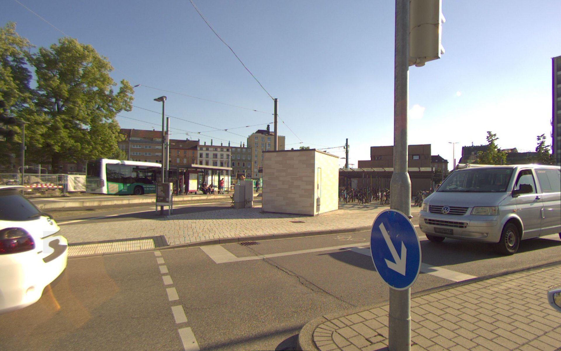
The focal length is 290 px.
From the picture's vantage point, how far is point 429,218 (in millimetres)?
7057

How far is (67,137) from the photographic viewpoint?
3676 centimetres

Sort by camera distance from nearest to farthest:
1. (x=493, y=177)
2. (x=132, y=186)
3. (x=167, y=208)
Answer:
(x=493, y=177)
(x=167, y=208)
(x=132, y=186)

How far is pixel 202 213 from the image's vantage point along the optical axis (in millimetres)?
11542

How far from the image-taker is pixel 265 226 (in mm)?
8839

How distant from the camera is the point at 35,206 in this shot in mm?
2989

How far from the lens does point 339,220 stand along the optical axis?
10.3m

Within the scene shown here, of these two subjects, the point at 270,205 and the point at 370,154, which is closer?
the point at 270,205

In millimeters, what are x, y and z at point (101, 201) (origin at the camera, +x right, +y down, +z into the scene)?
(-11794, 1462, 18700)

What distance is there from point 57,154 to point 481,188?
49.9 m

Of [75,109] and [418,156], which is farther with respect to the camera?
[418,156]

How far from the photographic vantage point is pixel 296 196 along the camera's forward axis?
13.1 meters

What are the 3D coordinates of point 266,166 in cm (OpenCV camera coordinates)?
(-77, -50, 1383)

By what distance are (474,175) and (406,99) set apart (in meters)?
7.77

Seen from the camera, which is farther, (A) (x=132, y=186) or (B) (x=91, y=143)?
(B) (x=91, y=143)

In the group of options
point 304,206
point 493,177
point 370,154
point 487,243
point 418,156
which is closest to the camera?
point 487,243

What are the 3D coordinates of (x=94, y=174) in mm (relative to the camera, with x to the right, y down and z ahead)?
(-15691, -235, 24009)

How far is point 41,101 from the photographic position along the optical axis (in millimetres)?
42213

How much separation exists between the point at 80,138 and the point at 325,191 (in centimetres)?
4019

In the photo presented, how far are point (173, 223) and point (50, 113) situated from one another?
41130 mm

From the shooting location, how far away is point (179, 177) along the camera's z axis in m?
28.6

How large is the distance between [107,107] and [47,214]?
1956 inches

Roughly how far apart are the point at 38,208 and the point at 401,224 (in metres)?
10.1
